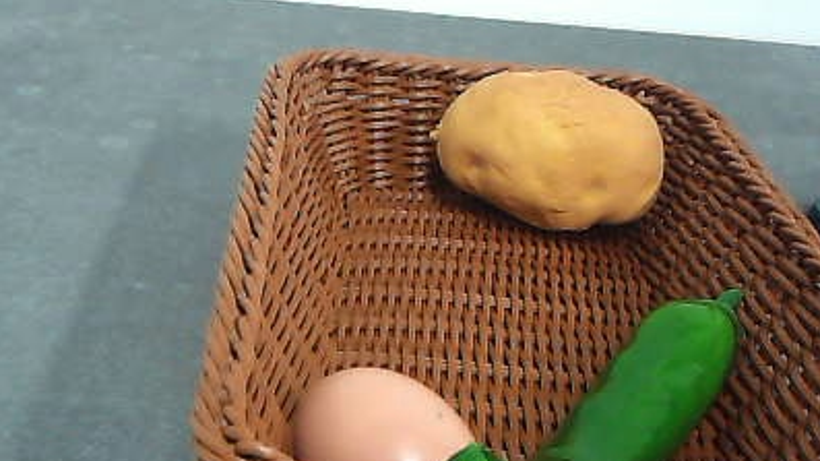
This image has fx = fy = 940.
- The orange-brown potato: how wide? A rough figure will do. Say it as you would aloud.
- ninety-one millimetres
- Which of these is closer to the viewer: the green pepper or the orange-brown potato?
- the green pepper
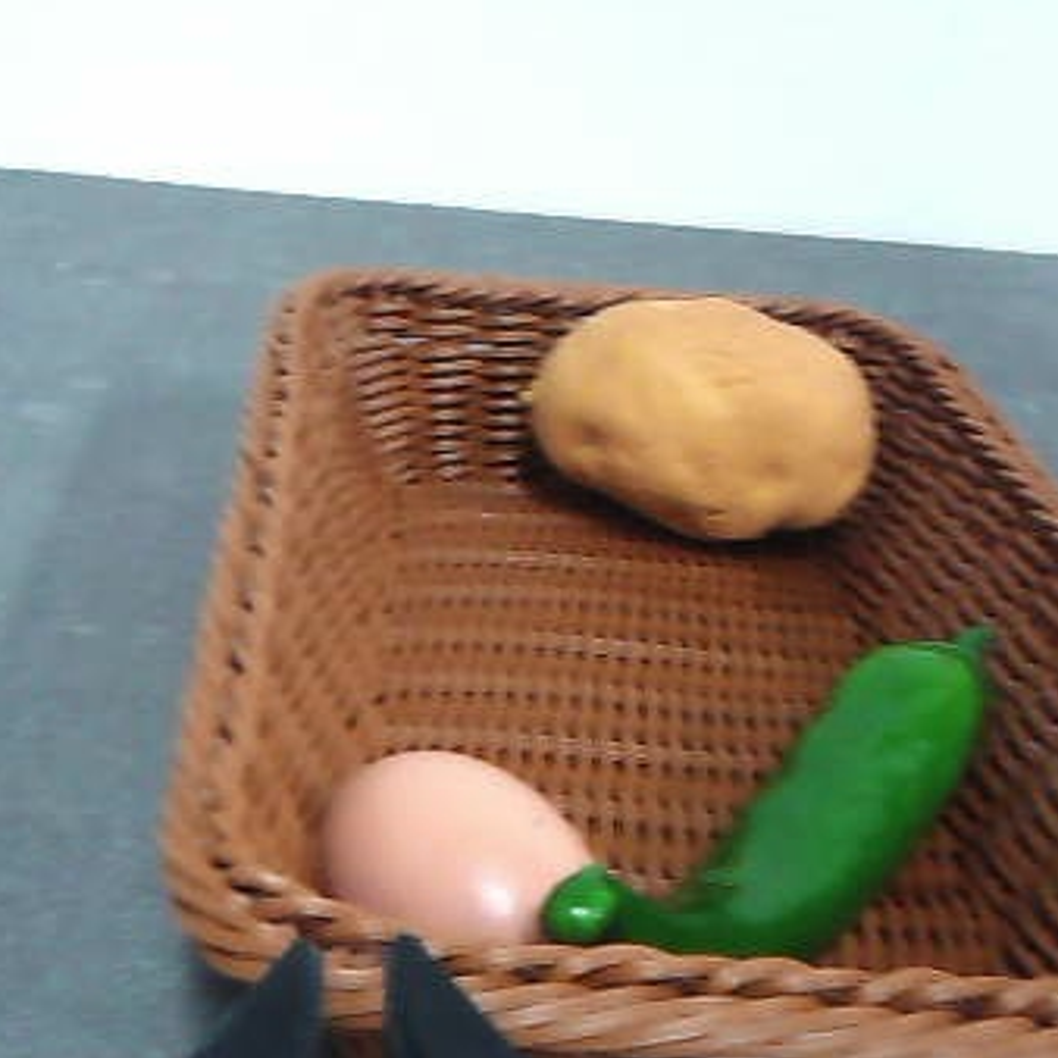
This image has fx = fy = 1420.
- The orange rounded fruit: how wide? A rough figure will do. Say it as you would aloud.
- sixty-three millimetres
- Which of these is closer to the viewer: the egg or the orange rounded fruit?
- the egg
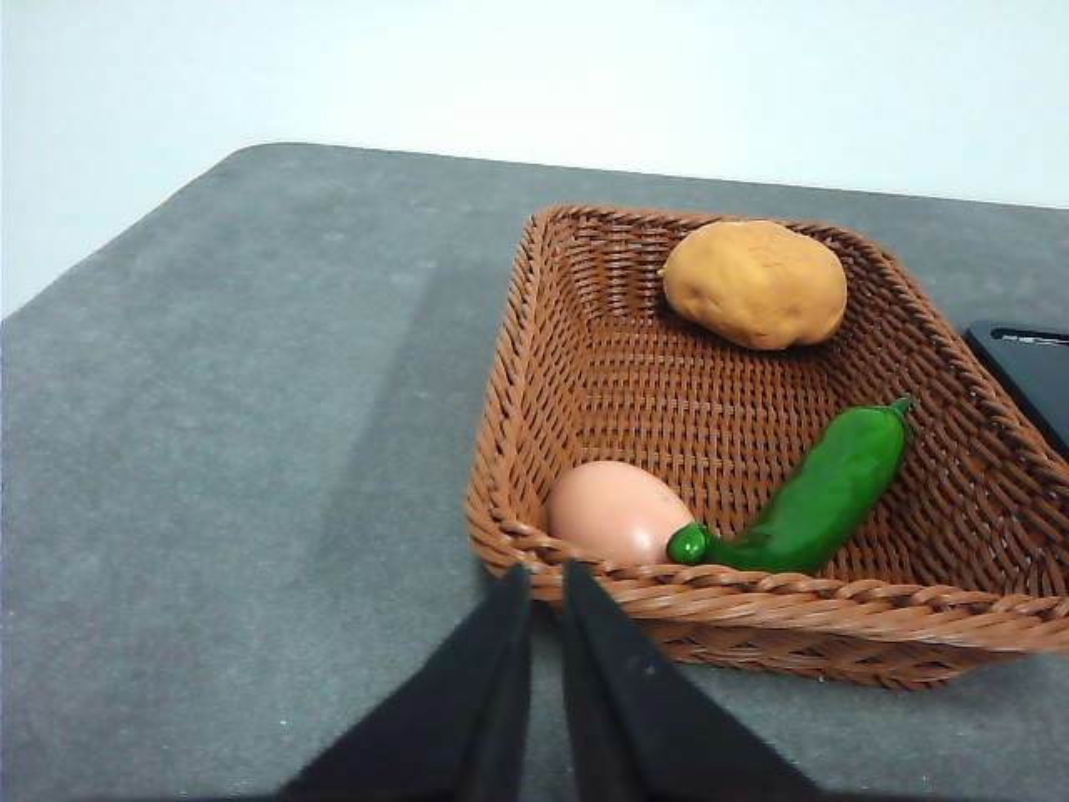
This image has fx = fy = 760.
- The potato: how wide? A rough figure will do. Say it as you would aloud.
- sixty-four millimetres
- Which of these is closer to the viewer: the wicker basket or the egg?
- the egg
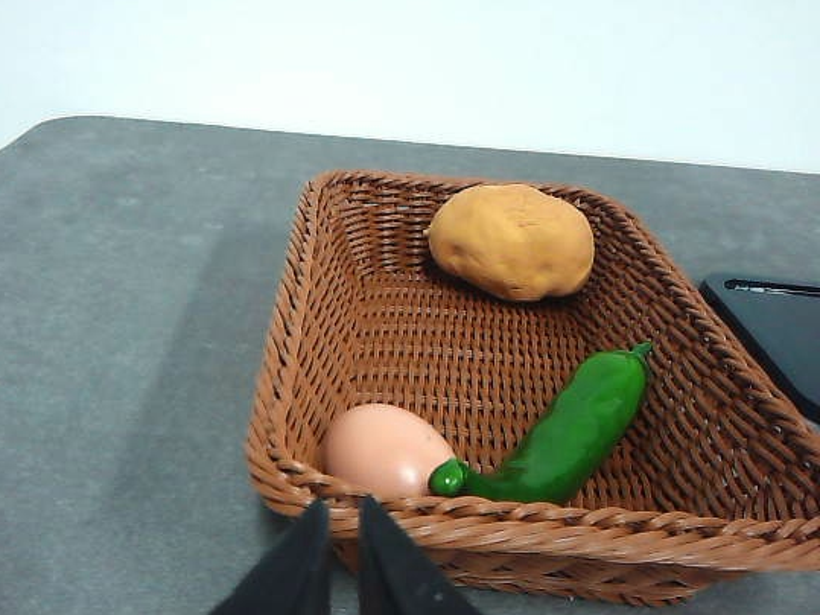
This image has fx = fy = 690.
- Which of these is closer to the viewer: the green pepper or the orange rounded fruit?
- the green pepper
